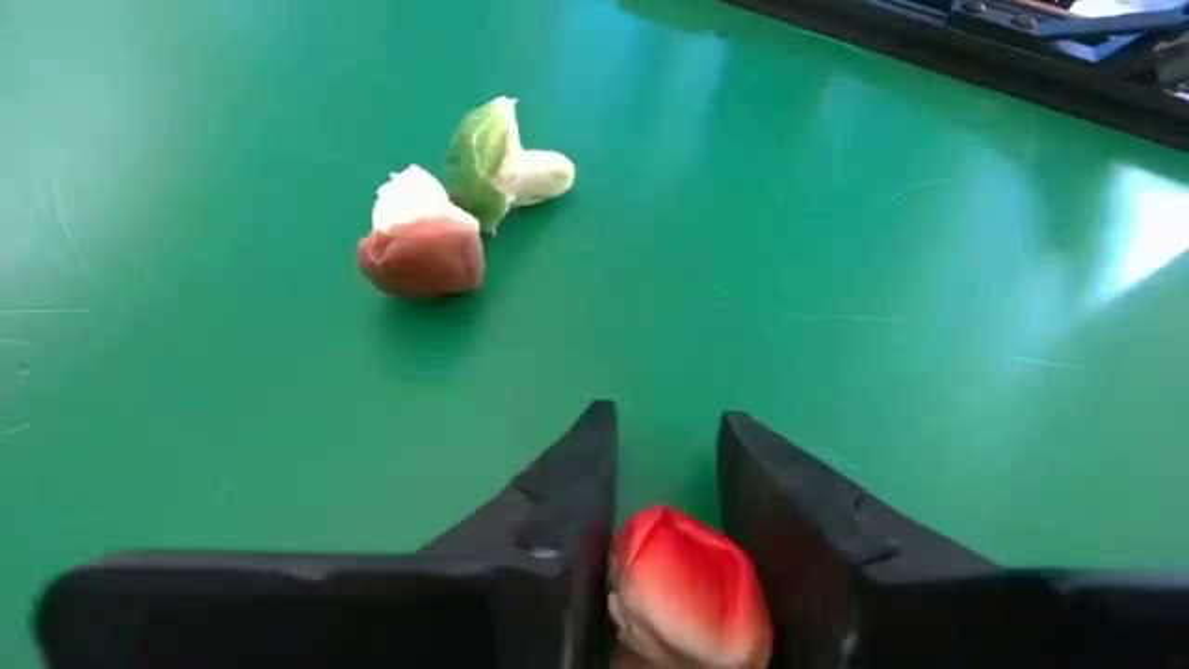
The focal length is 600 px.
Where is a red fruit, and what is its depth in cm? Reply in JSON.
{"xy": [688, 604], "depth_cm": 7.4}
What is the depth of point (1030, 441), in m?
0.115
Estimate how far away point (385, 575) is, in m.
0.035
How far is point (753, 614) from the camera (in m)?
0.075
